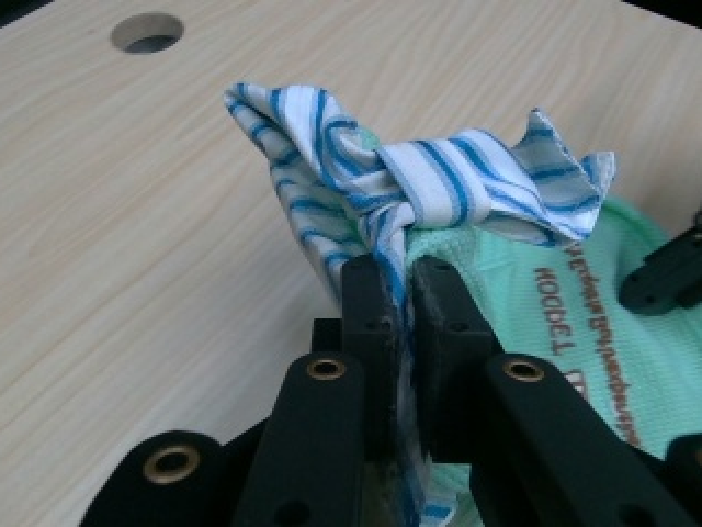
Question: which one is more distant the striped cloth at (x=415, y=187) or the spot at (x=75, y=53)
Answer: the spot at (x=75, y=53)

Question: Find the real distance, not the image one, between the spot at (x=505, y=198) and the striped cloth at (x=415, y=187).
Answer: 0.9 inches

Question: does the spot at (x=505, y=198) sit closer to the lens than the spot at (x=400, y=492) does
Answer: no

Question: The spot at (x=360, y=396) or the spot at (x=650, y=66): which one is farther away from the camera?
Answer: the spot at (x=650, y=66)

Question: How far off is the spot at (x=150, y=477) from whoever took this picture?
Answer: 2.2 inches

Question: Report the depth value at the spot at (x=62, y=407).
Answer: 7.6 inches

